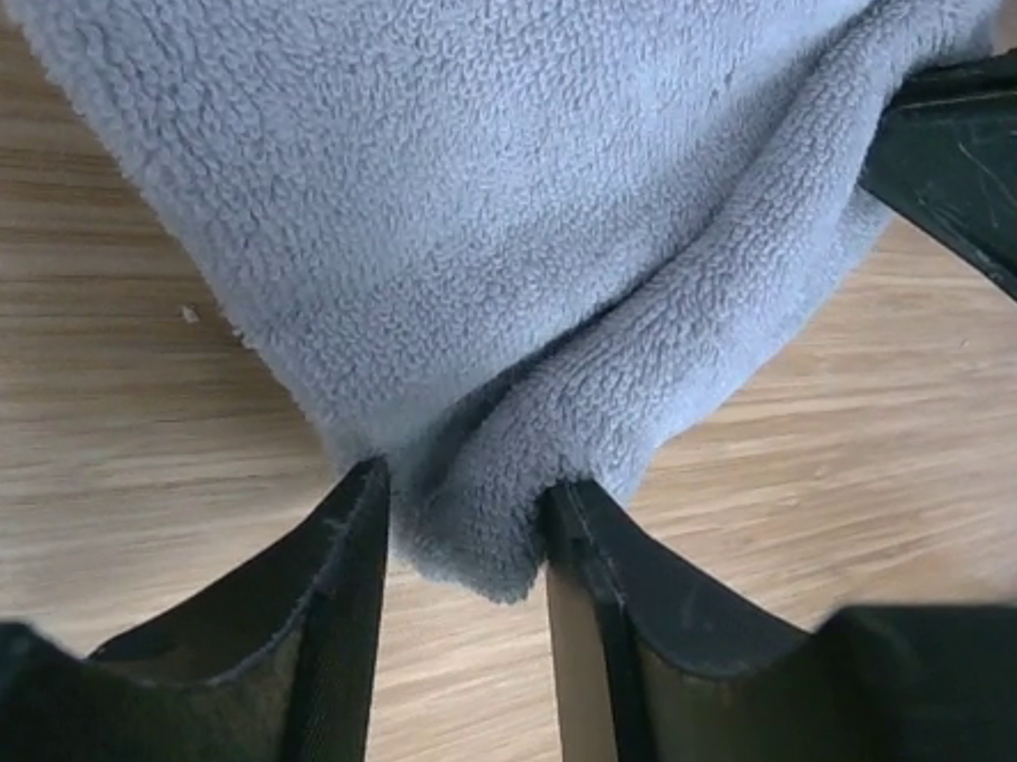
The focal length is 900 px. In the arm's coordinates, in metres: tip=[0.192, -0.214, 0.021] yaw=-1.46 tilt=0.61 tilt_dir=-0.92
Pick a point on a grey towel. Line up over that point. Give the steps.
Grey towel: pixel (497, 99)
Going straight down, the gripper lands at: (470, 473)
Gap right in the picture ~ 0.005 m
Gap up in the picture ~ 0.061 m
Picture right, in the arm's axes = (cos(yaw), sin(yaw)) = (cos(-1.46), sin(-1.46)) = (0.111, -0.994)
Picture up, in the arm's axes = (-sin(yaw), cos(yaw)) = (0.994, 0.111)
Move = gap right * picture right + gap up * picture up = 0.005 * (0.111, -0.994) + 0.061 * (0.994, 0.111) = (0.061, 0.002) m
New position = tip + move = (0.192, -0.214) + (0.061, 0.002) = (0.253, -0.212) m
Distance to move = sqrt(0.061**2 + 0.002**2) = 0.061 m
Lined up already (within 0.02 m)? 0.061 >= 0.02, so no
